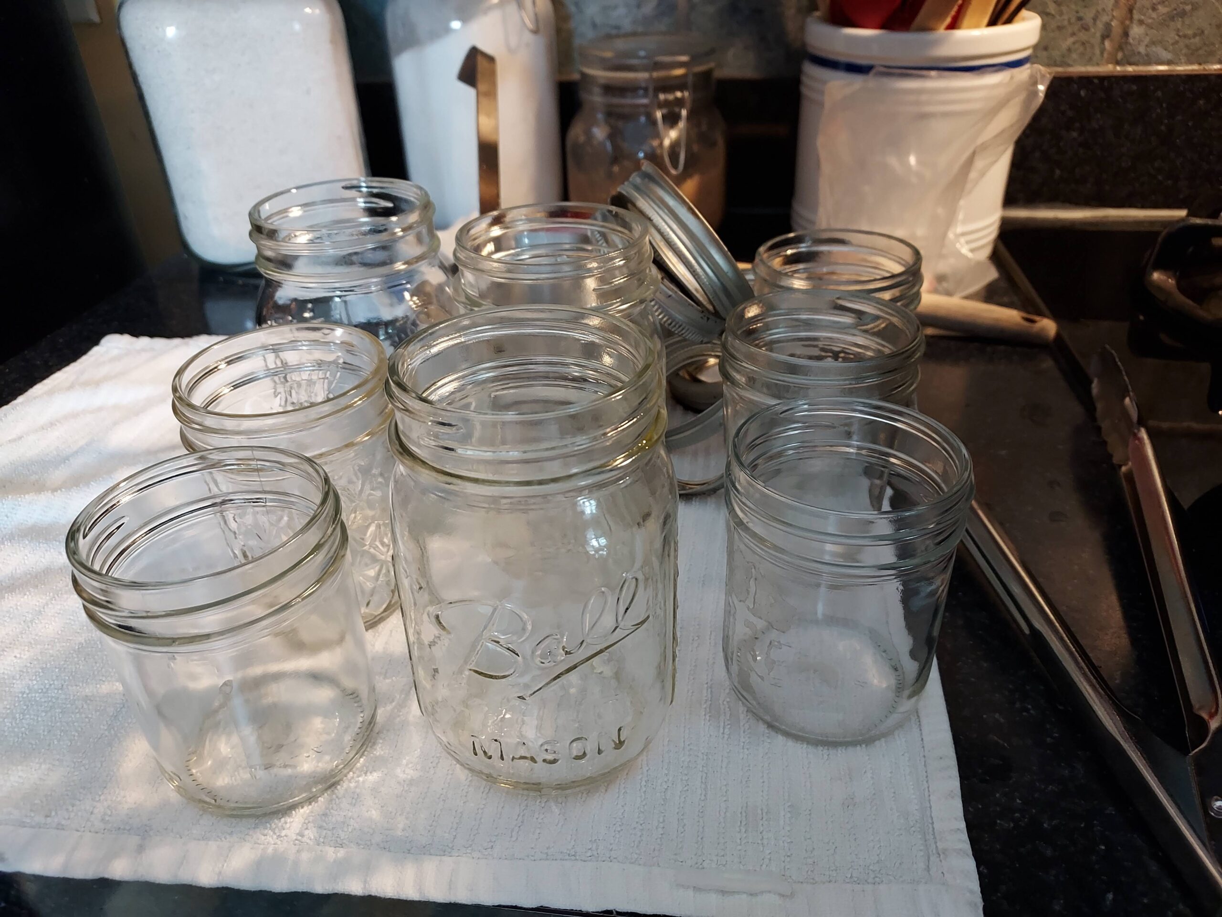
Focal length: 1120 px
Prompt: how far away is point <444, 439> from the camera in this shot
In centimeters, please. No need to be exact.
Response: Its depth is about 31 cm.

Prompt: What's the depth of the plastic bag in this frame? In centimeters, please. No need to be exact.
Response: Looks like 54 cm.

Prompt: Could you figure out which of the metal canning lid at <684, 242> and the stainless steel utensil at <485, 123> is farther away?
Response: The stainless steel utensil is farther.

